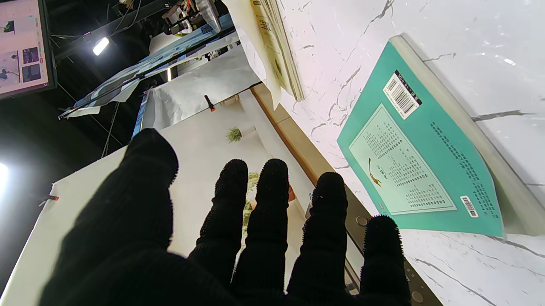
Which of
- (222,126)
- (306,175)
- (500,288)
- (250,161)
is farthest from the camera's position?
(222,126)

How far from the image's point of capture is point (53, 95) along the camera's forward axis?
3160mm

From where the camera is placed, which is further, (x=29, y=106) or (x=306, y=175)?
(x=29, y=106)

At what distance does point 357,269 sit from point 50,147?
370.7 centimetres

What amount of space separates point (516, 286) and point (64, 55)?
1.317 metres

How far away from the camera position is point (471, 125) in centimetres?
13.5

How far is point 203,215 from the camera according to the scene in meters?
0.739

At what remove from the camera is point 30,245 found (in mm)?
879

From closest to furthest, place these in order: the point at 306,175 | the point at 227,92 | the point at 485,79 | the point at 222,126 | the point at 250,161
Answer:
the point at 485,79
the point at 306,175
the point at 250,161
the point at 222,126
the point at 227,92

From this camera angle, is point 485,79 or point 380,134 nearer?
point 485,79

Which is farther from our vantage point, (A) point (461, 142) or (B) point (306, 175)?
(B) point (306, 175)

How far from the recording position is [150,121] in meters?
2.391

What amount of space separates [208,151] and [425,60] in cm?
87.7

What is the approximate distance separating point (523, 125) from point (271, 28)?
351 mm

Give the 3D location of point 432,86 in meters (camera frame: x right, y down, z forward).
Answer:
(0.107, -0.047, 0.146)

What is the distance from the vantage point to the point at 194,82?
8.431ft

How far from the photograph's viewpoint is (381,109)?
0.669 feet

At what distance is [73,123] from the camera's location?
331.4 cm

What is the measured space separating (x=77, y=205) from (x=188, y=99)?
1.629 m

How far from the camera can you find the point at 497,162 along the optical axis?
129 millimetres

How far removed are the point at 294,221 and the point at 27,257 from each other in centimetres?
99.5

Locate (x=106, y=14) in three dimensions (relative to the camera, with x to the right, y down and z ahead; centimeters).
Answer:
(-292.0, -273.3, 427.4)

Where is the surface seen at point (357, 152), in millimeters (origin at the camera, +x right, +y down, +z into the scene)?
(121, -11, 299)
